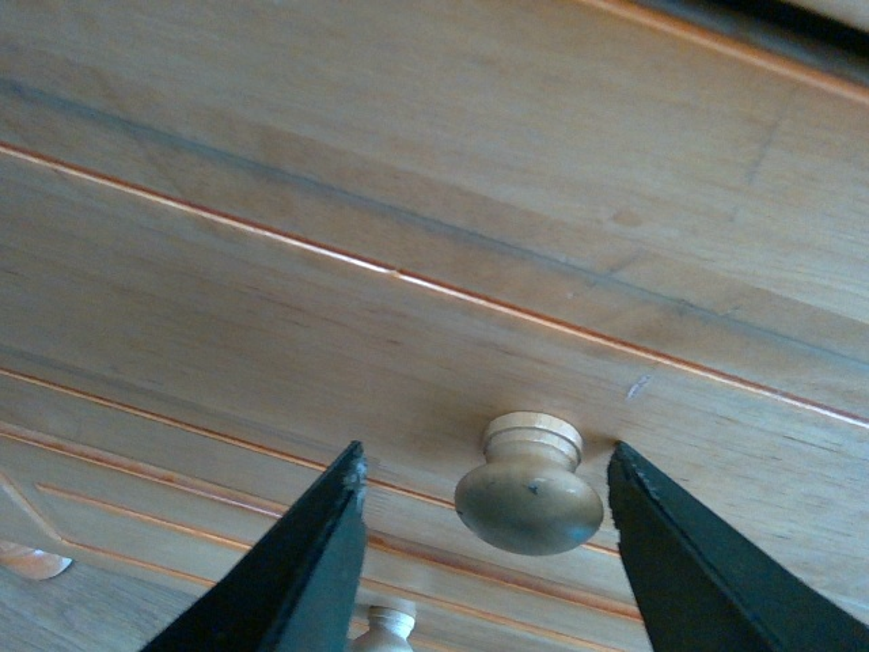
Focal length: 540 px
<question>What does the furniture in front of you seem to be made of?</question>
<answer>It seems to be made of wood.</answer>
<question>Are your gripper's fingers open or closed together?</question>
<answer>My gripper's fingers are open, with a gap between them.</answer>
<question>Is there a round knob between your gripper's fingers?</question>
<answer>Yes, there is.</answer>
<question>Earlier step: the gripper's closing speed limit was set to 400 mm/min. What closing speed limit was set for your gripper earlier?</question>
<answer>The closing speed limit was set to 400 mm/min.</answer>
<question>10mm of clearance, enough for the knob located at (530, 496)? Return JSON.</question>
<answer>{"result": false}</answer>
